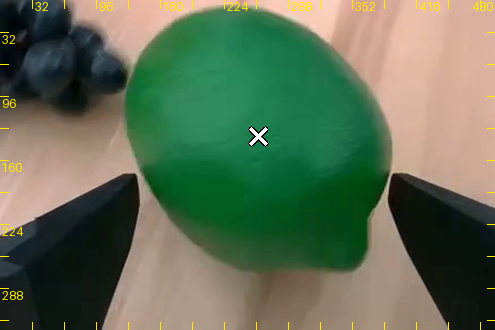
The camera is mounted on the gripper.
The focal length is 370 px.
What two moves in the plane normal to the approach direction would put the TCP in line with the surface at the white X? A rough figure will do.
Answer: left by 0.00 m; up by 0.03 m
